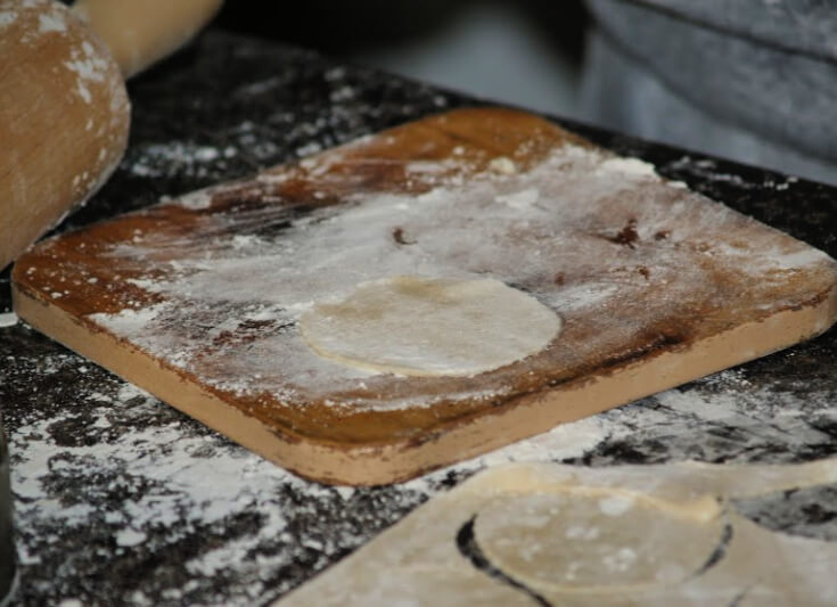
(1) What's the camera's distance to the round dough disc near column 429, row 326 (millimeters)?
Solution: 618 mm
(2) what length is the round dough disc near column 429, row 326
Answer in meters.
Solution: 0.085 m
